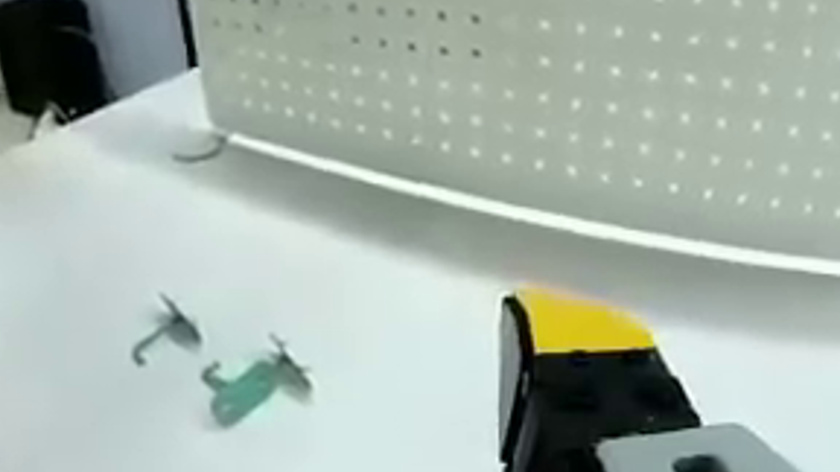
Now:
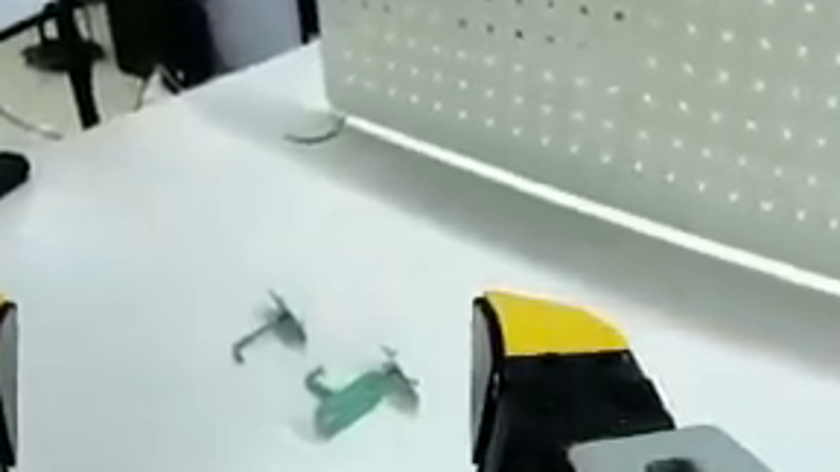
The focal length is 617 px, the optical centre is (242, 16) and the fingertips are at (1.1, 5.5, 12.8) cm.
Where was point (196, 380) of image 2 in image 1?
[104, 380]
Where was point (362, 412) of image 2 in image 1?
[258, 401]
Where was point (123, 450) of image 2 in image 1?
[39, 451]
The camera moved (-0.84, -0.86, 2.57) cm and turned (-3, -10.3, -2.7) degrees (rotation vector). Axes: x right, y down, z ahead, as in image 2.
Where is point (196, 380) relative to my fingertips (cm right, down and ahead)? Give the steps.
Match in image 1: (104, 380)
Lens distortion: too large to triangulate
Estimated depth ≈ 30.7 cm
Right of the camera ≈ -2.6 cm
Down from the camera ≈ 20.8 cm
Offset = (right, down, depth) - fingertips = (-2.6, 20.8, 30.7) - (1.1, 5.5, 12.8) = (-3.7, 15.3, 17.9) cm
Would closing now pinch that exact spot? no
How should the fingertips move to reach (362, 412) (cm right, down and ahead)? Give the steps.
Match in image 1: (258, 401)
Lens distortion: too large to triangulate
Estimated depth ≈ 26.5 cm
Right of the camera ≈ 6.1 cm
Down from the camera ≈ 20.4 cm
Offset = (right, down, depth) - fingertips = (6.1, 20.4, 26.5) - (1.1, 5.5, 12.8) = (5.0, 14.9, 13.7) cm
Would closing now pinch that exact spot? no
